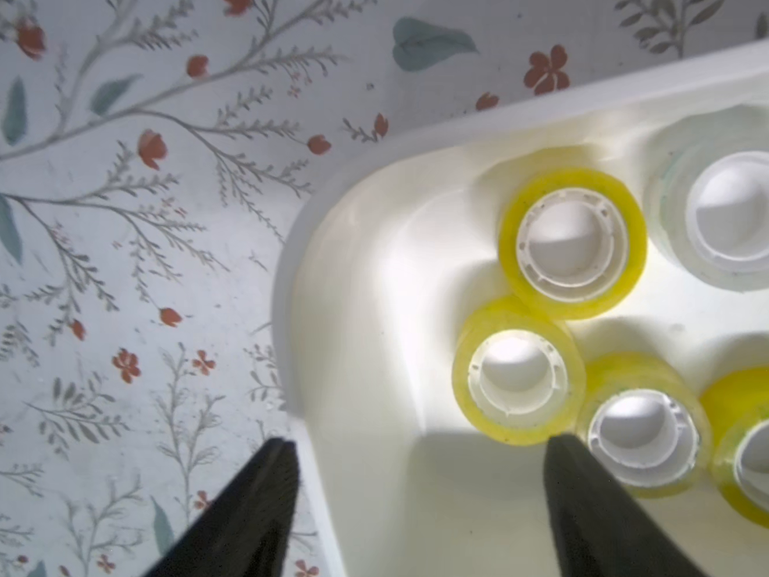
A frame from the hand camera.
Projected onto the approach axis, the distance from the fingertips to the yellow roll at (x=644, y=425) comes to 4.5cm.
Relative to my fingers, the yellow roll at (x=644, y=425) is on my right.
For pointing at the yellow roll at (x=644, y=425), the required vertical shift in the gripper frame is down.
